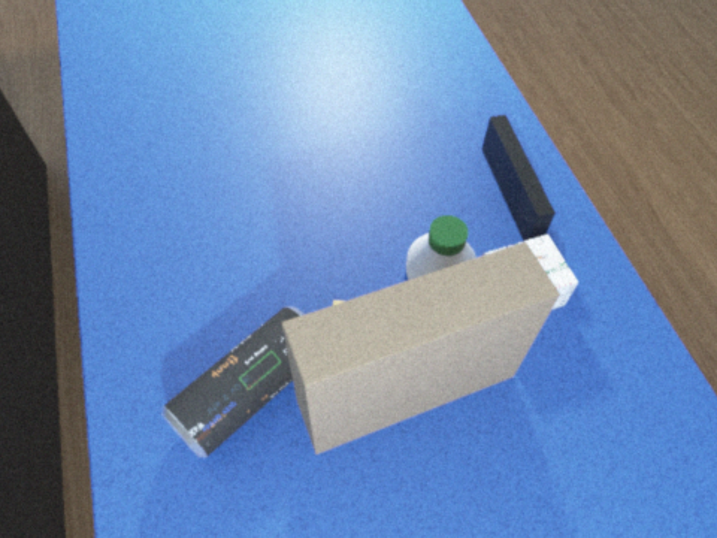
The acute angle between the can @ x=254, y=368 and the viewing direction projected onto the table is 43 degrees.
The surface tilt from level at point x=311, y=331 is 0 degrees.
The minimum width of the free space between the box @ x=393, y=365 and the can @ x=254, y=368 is 1 cm.
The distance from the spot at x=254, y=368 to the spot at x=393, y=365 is 13 cm.
